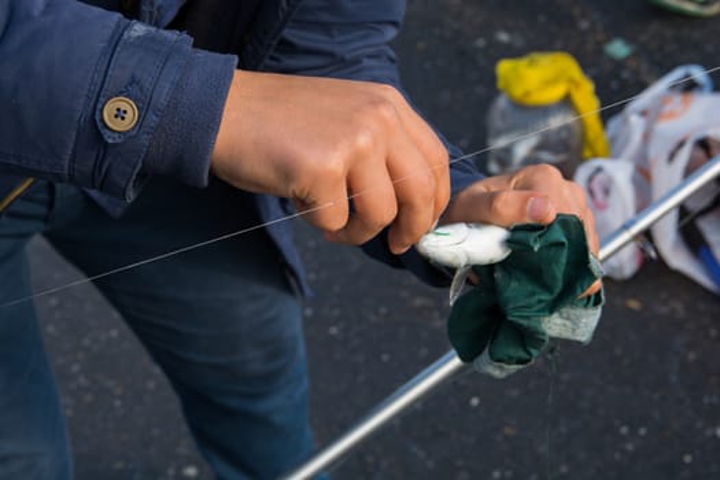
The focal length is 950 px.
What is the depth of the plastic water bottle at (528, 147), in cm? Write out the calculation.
Endpoints: (485, 135), (582, 135)
Actual size ≈ 27.7 cm
Apparent size = 582 - 485 = 97 px
Distance from the camera = focal length · actual size / apparent size = 950 · 27.7 / 97 = 271.3 cm
